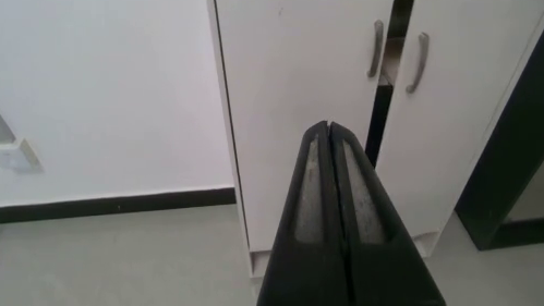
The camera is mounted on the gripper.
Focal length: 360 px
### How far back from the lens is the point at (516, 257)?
Approx. 107.3 centimetres

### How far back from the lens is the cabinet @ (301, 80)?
Approx. 58.8 centimetres

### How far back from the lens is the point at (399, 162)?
Approx. 75.4 centimetres

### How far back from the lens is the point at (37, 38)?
Approx. 81.6 centimetres

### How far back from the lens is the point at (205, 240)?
Approx. 113.2 centimetres

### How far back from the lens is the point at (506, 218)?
Approx. 98.4 centimetres

